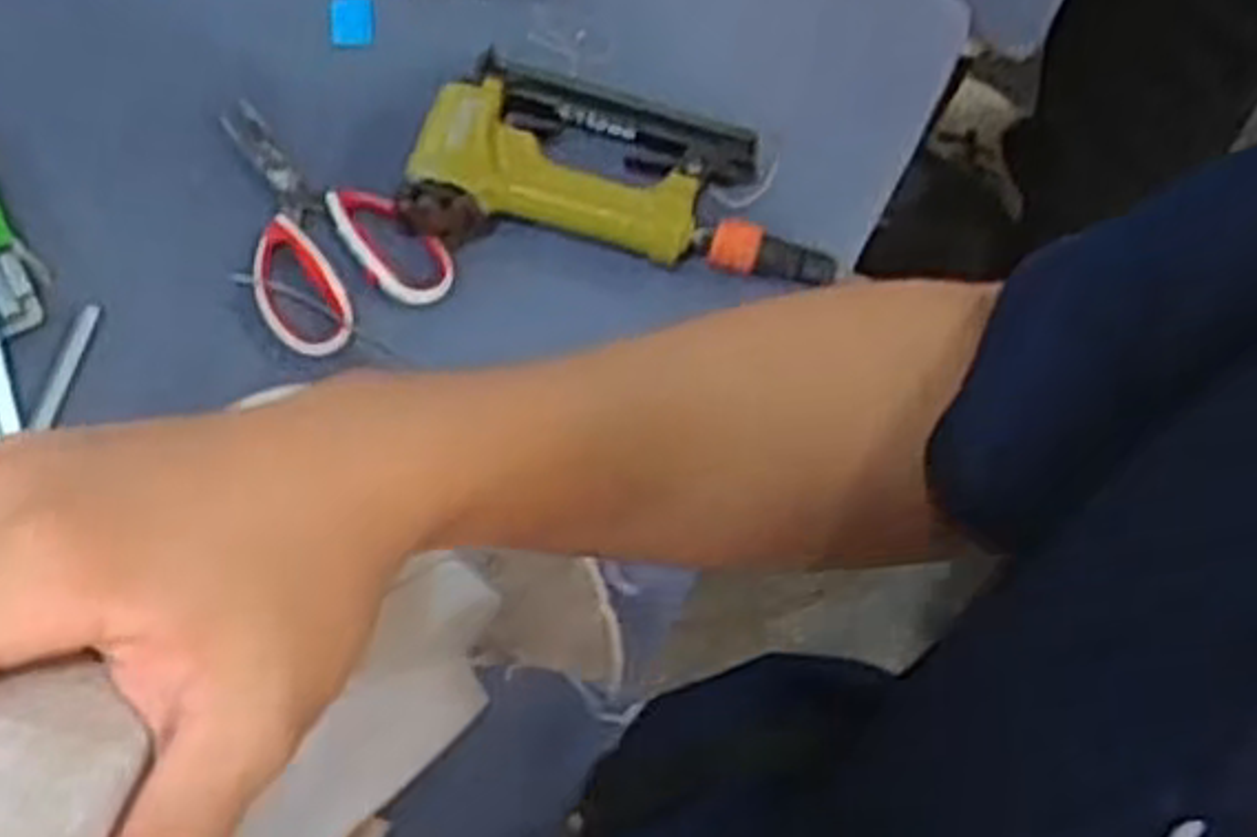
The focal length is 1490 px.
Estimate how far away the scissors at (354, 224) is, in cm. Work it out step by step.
Opposite edges: (221, 124), (457, 272)
Physical span across the line of sight: about 16.6 cm
Span in pixels = sqrt((457 - 221)^2 + (272 - 124)^2) = 279 px
Depth = focal length * physical span / span in pixels = 1490 * 16.6 / 279 = 88.7 cm
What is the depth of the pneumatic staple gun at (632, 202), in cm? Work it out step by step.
Opposite edges: (407, 199), (835, 261)
Physical span across the line of sight: about 26.2 cm
Span in pixels = sqrt((835 - 407)^2 + (261 - 199)^2) = 432 px
Depth = focal length * physical span / span in pixels = 1490 * 26.2 / 432 = 90.4 cm
